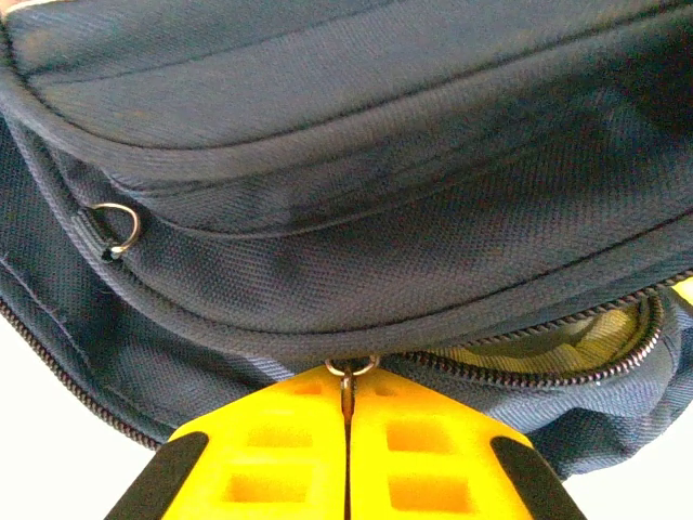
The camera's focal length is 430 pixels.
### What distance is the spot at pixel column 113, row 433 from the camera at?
Roughly 16.1 cm from the viewpoint.

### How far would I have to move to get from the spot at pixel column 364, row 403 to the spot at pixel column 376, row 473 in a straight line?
Looks like 1.8 cm.

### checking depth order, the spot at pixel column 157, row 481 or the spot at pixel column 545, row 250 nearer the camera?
The spot at pixel column 157, row 481 is in front.

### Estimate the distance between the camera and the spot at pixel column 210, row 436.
6.4 cm or so.

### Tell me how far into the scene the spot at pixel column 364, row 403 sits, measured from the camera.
About 7.4 cm from the camera.

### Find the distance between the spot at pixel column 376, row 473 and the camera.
That's 5.6 cm.

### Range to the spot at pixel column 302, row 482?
It's 5.7 cm away.

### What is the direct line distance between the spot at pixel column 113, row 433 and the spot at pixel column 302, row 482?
Around 13.9 cm, point to point.

